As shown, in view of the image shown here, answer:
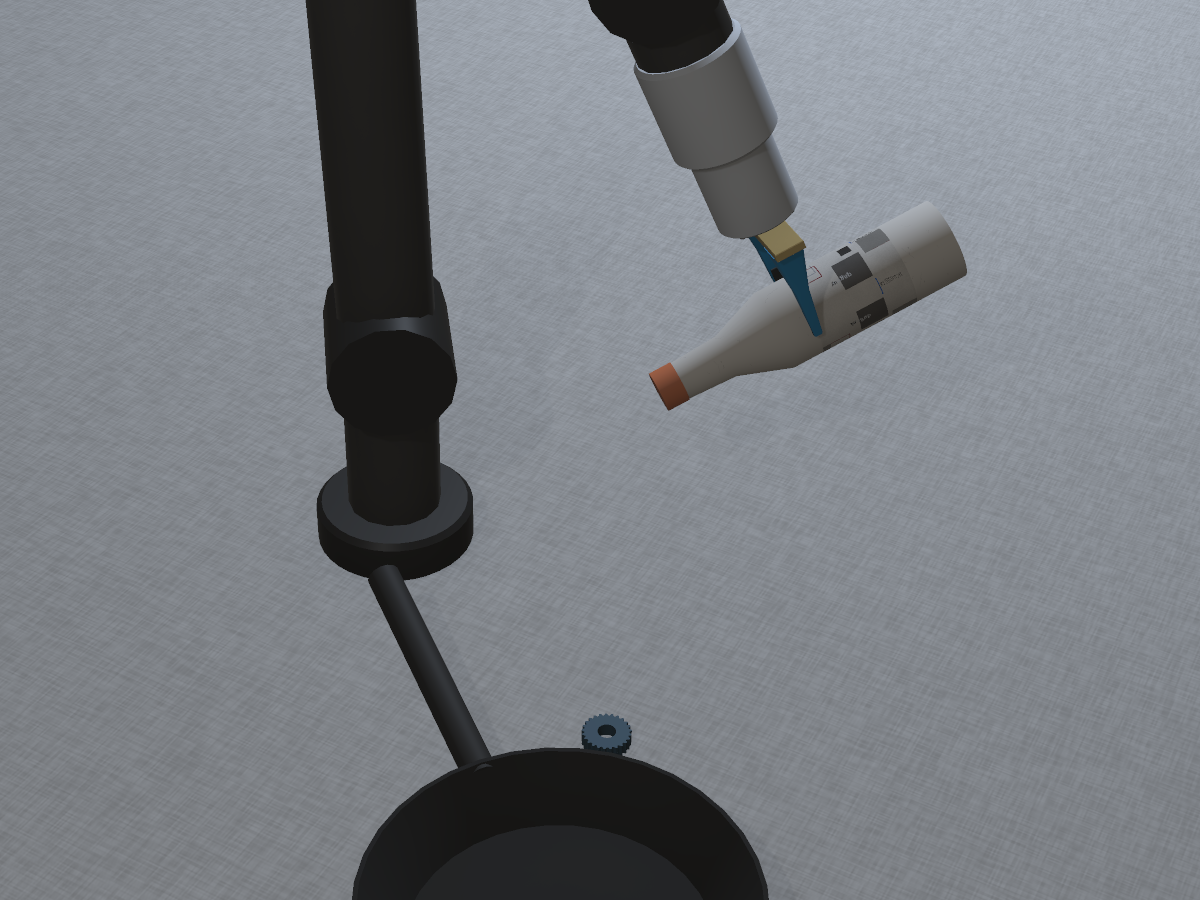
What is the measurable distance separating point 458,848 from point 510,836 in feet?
0.112

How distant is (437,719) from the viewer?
48.34 inches

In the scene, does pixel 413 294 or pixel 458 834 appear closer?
pixel 458 834

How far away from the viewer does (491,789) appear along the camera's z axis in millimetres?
1202

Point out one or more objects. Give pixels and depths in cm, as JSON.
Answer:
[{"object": "bottle", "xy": [838, 299], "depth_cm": 134.9}]

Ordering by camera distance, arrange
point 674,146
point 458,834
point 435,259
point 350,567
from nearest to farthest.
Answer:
point 458,834 → point 674,146 → point 350,567 → point 435,259

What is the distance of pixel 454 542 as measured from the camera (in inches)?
55.29

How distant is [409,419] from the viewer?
52.19 inches

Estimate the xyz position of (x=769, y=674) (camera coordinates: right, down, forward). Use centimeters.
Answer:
(11.6, 15.4, 133.5)

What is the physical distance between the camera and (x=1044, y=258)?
1.795 metres

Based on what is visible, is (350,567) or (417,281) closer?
(417,281)

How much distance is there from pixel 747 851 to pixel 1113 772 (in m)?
0.278

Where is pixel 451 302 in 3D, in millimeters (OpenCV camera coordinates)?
(-130, -129, 1703)

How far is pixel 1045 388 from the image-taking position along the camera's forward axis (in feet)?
5.330

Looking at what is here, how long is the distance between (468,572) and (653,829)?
0.288 m

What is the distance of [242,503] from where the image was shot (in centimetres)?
146.8

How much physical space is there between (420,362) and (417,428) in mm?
54

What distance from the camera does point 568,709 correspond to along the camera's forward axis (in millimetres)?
1302
